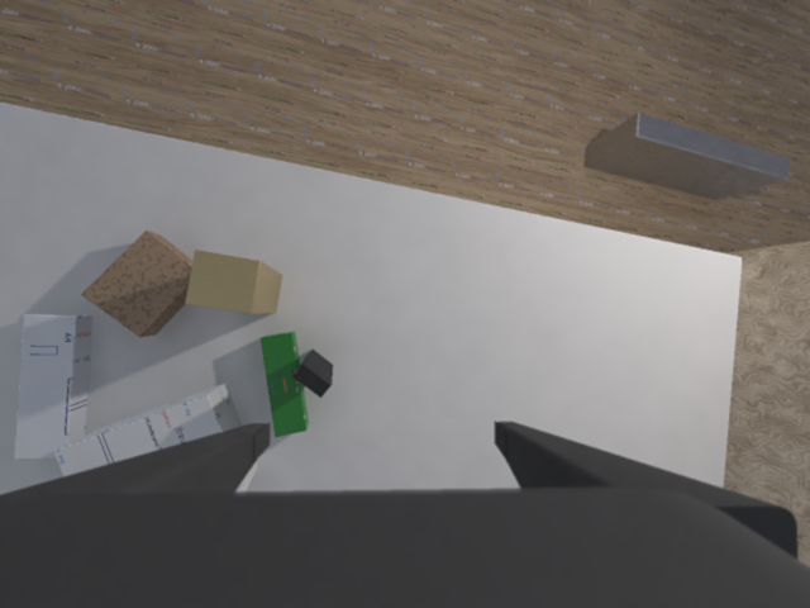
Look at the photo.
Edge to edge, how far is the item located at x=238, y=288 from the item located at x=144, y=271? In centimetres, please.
2.3
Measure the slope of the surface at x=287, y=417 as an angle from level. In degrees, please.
0
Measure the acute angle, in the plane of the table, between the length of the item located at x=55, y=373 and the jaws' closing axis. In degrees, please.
88
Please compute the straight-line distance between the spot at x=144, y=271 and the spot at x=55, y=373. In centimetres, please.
12.5
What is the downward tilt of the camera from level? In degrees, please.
78
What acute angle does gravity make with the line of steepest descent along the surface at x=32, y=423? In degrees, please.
90
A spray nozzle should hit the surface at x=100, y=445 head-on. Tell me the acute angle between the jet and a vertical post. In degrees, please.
0
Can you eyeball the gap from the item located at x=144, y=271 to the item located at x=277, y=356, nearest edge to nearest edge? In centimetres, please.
8.5
